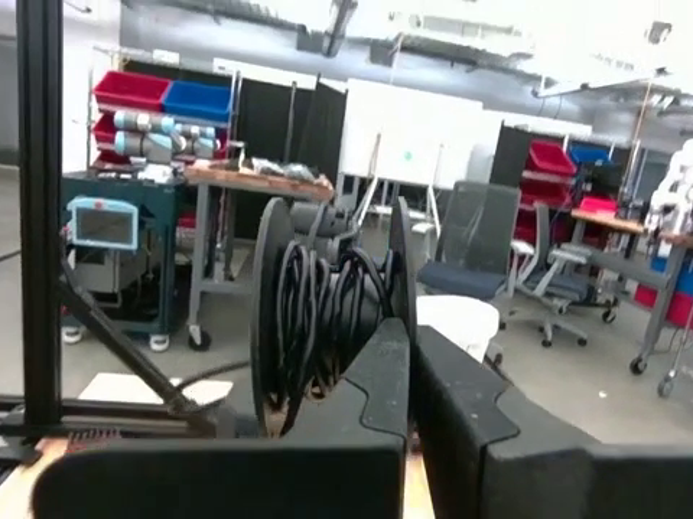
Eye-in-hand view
Distance of the surface at (208, 280) from the lens? Answer in m. Round it. Number only.
2.6
Can you tell how far the surface at (212, 309) is from the camera? Answer in m. Round it. Number only.
3.1
Is the camera more than 2.1m away from the surface at (412, 130)? True or false?
true
For this image, is the camera closer to the surface at (13, 366) or not, when compared with the surface at (137, 58)? True or false?
true
For this image, is the surface at (215, 113) less than 7m away from the camera? True or false?
true
How far are the surface at (208, 280) and the surface at (91, 219) from each other? Answer in m. Round it. Number only.
0.6
Please report the distance between the lens and the surface at (91, 219). Answer in m. Round it. Number only.
2.2
If you stretched a string from the surface at (137, 58) straight to the surface at (13, 366), how long would it be? Answer in m. Round it. Number only.
2.7
